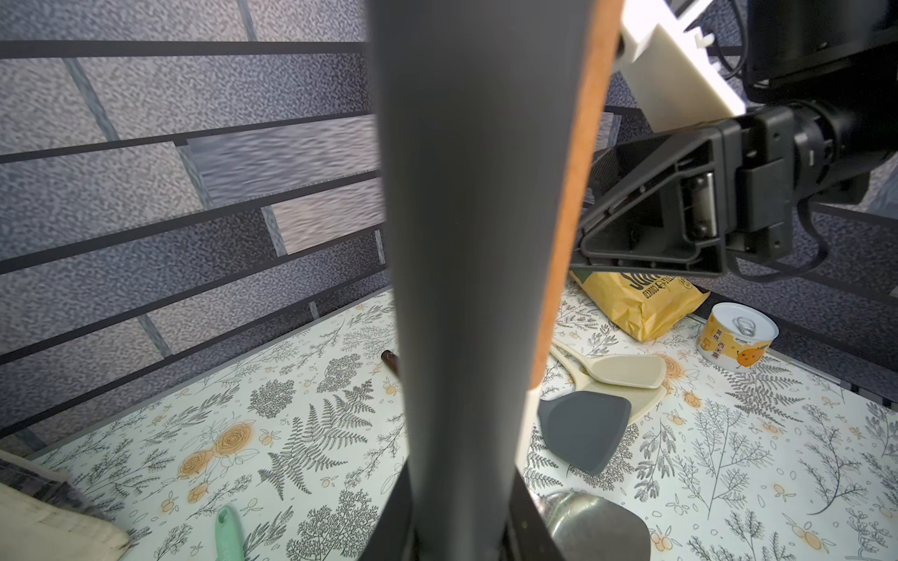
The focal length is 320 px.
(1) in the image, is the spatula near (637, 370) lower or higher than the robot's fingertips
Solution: Higher.
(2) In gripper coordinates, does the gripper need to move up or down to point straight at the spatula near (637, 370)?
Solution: Down.
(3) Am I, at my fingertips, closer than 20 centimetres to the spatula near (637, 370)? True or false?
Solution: False.
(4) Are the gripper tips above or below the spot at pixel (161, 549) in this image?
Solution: Above.
